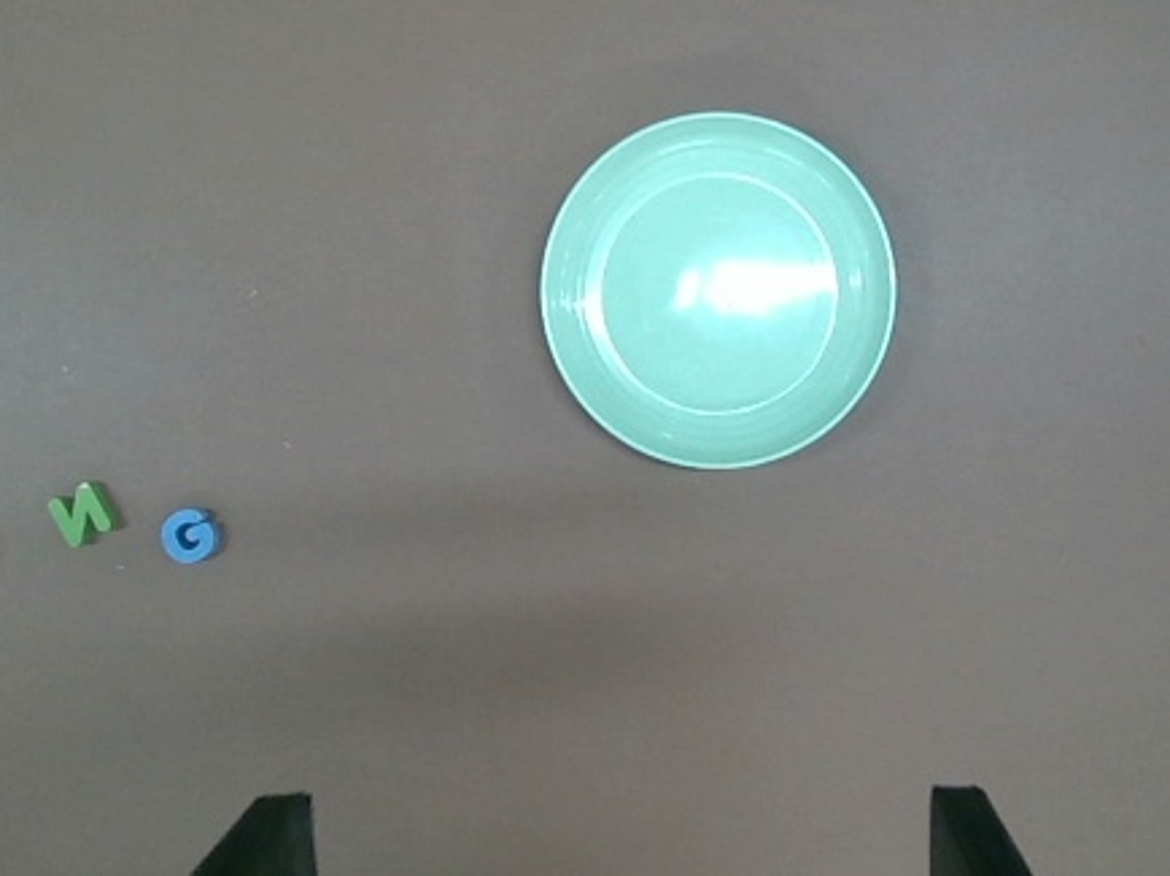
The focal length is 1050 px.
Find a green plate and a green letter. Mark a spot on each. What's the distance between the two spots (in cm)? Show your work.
Green plate: pixel (718, 268), depth ≈ 59.9 cm
Green letter: pixel (87, 516), depth ≈ 61.8 cm
Offset across the image ≈ 40.3 cm
Depth offset = 61.8 - 59.9 = 1.9 cm
Straight-line distance = √(offset across the image² + depth offset²) = √(40.3² + 1.9²) = 40.3 cm
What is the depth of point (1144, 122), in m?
0.594
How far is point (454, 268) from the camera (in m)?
0.610
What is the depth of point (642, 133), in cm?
57.8
